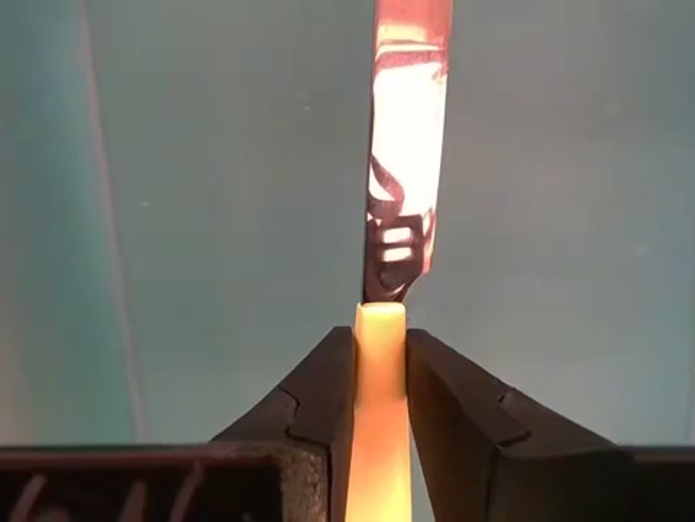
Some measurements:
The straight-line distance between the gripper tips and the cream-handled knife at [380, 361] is 1.1 cm.
